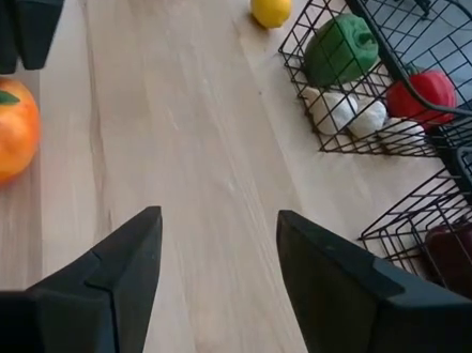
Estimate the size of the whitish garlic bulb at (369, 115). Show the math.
Real size: about 4.5 cm
Endpoints: (362, 137), (375, 99)
Apparent size = sqrt((375 - 362)^2 + (137 - 99)^2) = 40 px
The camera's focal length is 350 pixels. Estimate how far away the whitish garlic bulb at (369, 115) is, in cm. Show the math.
Distance from the camera = focal length * real size / apparent size = 350 * 4.5 / 40 = 39.4 cm
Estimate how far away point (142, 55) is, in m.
0.352
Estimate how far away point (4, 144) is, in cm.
19.6
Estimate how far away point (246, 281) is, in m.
0.272
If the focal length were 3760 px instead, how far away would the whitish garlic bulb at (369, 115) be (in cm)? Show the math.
Distance from the camera = focal length * real size / apparent size = 3760 * 4.5 / 40 = 423.0 cm
